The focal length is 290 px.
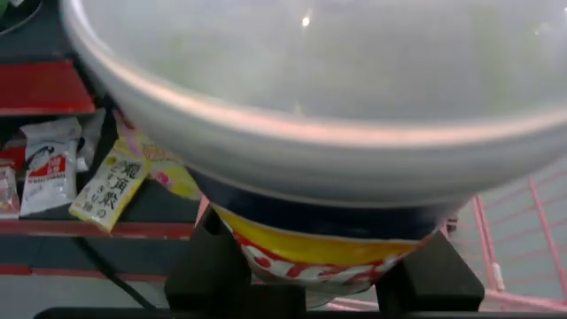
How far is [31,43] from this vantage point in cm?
22.6

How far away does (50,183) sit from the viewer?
2.109 ft

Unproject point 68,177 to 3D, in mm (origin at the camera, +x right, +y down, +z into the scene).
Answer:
(-476, 41, 644)

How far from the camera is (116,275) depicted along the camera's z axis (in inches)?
37.65

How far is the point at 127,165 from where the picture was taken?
65.9 cm

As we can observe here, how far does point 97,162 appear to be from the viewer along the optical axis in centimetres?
69.7

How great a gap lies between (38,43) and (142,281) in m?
0.900

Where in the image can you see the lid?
(310, 80)

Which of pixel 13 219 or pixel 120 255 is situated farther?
pixel 120 255

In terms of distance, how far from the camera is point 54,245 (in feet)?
3.419

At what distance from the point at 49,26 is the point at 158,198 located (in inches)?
17.41

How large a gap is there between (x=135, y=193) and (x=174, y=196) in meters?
0.089

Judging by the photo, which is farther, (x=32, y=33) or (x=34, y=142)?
(x=34, y=142)

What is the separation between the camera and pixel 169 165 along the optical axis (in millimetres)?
516

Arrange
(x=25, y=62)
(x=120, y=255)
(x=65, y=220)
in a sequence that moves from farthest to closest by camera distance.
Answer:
1. (x=120, y=255)
2. (x=65, y=220)
3. (x=25, y=62)

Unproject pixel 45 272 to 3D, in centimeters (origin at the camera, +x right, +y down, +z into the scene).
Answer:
(-81.8, 39.1, 100.1)

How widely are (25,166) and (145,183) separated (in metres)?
0.301

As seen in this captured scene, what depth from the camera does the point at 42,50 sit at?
223 millimetres
